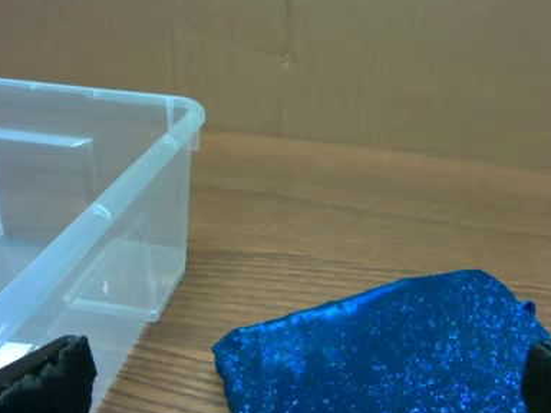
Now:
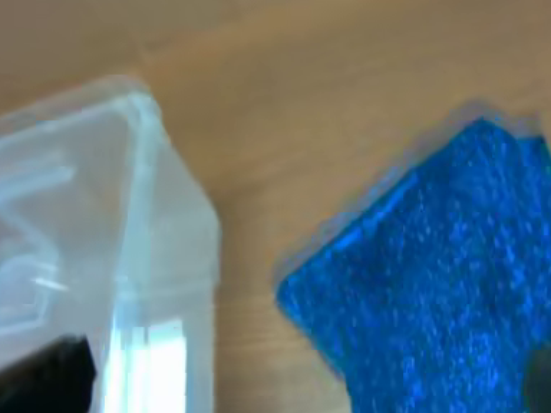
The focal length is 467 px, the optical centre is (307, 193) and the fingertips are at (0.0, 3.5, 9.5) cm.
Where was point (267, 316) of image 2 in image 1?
[191, 371]
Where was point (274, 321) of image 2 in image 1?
[197, 380]
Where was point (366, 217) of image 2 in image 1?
[346, 300]
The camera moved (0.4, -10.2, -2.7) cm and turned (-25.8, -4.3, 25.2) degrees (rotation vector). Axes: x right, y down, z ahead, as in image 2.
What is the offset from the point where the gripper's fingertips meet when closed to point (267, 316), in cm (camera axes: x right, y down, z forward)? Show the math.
Same point in image 1: (191, 371)
Lens distortion: small
With the camera's turn undone = (191, 371) rotated by (25.8, 4.3, -25.2) degrees = (270, 180)
Disparity in y = 180 - 316 = -136 px
Pixels from centre = 180 - 193 = -13 px
Depth = (focal length * move down - pixels from centre * move ahead) / disparity = (467 * (-10.2) - (-13) * (-2.7)) / (-136) = (-4763.4 - 35.1) / (-136) = -4798.5 / (-136) = 35.3 cm
Right of the camera = (x - centre x) * depth / focal length = (267 - 307) * 35.3 / 467 = -3.0 cm
Down from the camera = (y - centre y) * depth / focal length = (316 - 193) * 35.3 / 467 = 9.3 cm
From the fingertips = (right, down, depth) - fingertips = (-3.0, 9.3, 35.3) - (0.0, 3.5, 9.5) = (-3.0, 5.8, 25.8) cm
Between the fingers? no
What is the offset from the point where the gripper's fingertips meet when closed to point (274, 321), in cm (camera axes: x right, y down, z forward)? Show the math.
Same point in image 1: (197, 380)
Lens distortion: small
With the camera's turn undone = (197, 380) rotated by (25.8, 4.3, -25.2) degrees = (278, 185)
Disparity in y = 185 - 321 = -136 px
Pixels from centre = 185 - 193 = -8 px
Depth = (focal length * move down - pixels from centre * move ahead) / disparity = (467 * (-10.2) - (-8) * (-2.7)) / (-136) = (-4763.4 - 21.6) / (-136) = -4785 / (-136) = 35.2 cm
Right of the camera = (x - centre x) * depth / focal length = (274 - 307) * 35.2 / 467 = -2.5 cm
Down from the camera = (y - centre y) * depth / focal length = (321 - 193) * 35.2 / 467 = 9.6 cm
From the fingertips = (right, down, depth) - fingertips = (-2.5, 9.6, 35.2) - (0.0, 3.5, 9.5) = (-2.5, 6.1, 25.7) cm
Between the fingers? no
